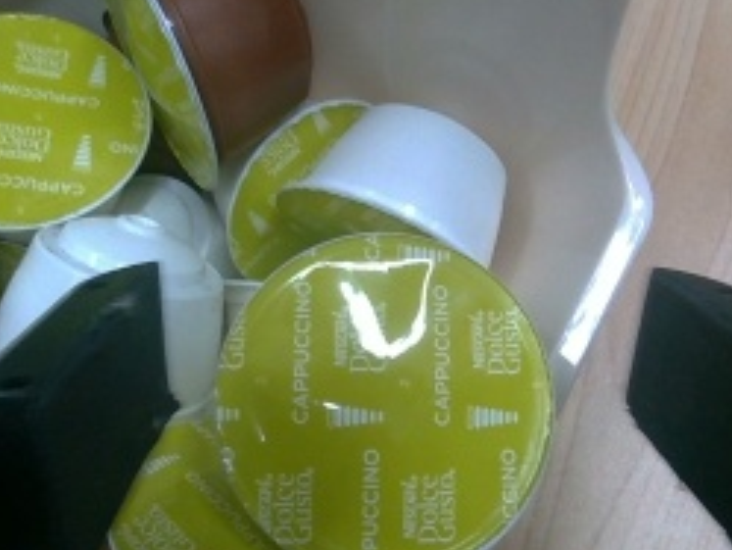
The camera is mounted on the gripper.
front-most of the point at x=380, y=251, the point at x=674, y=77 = point at x=380, y=251
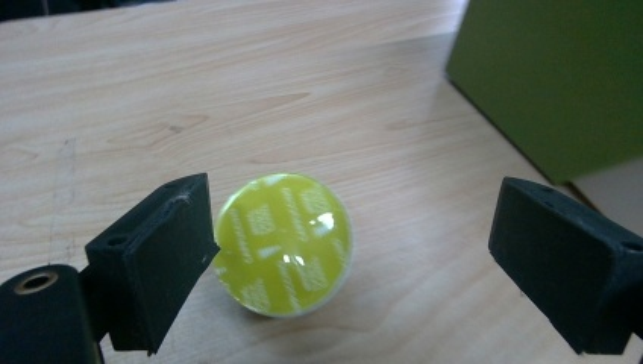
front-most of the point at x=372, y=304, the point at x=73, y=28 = point at x=372, y=304
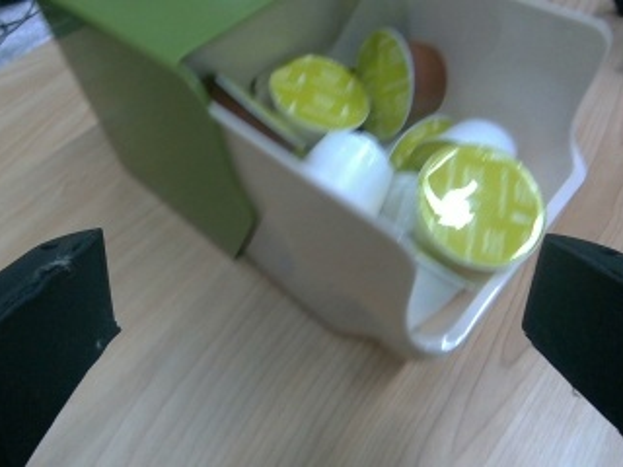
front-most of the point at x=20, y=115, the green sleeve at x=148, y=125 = green sleeve at x=148, y=125
